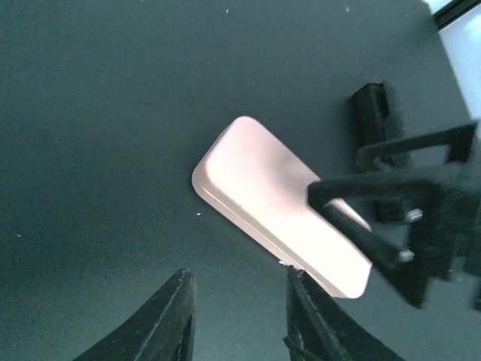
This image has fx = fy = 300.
What is the projected distance from the fingertips to the pink case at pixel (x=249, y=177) along the approach direction? Use inches. Answer: ~4.7in
